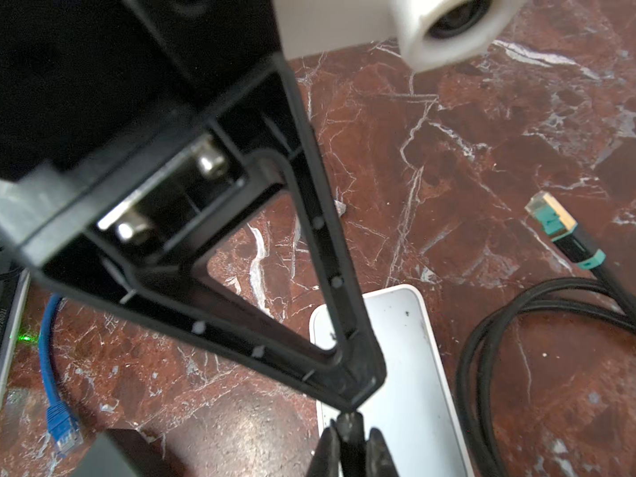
How long is a straight line from the fingertips to the plug @ (x=350, y=444), in centimetres? -> 1.2
